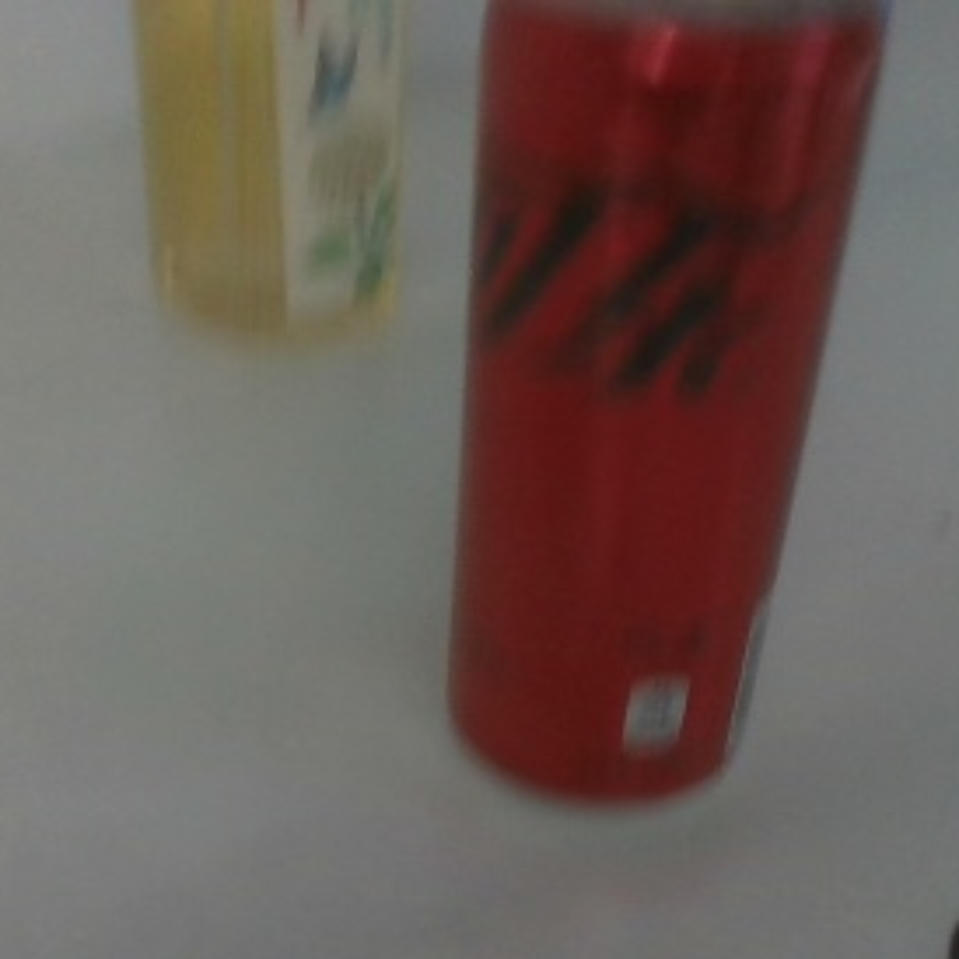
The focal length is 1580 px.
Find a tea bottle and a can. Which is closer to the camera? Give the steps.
Tea bottle: pixel (274, 162), depth: about 41.9 cm
Can: pixel (652, 390), depth: about 22.5 cm
Compare the depths: 22.5 < 41.9
Answer: can
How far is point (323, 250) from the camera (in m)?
0.44
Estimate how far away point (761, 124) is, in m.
0.20
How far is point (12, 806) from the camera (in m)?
0.28
